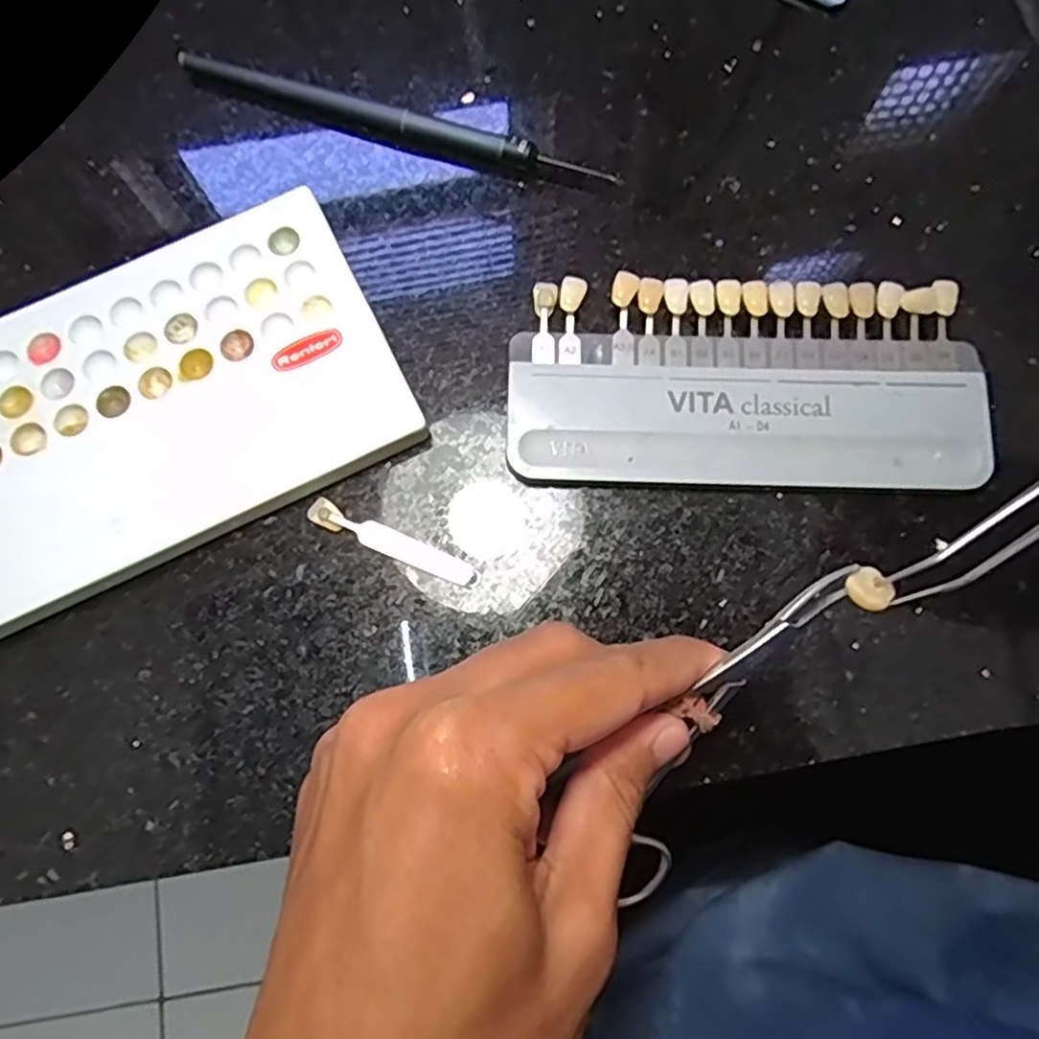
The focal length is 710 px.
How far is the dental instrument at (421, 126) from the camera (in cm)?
24.6
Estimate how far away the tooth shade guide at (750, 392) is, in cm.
22.4
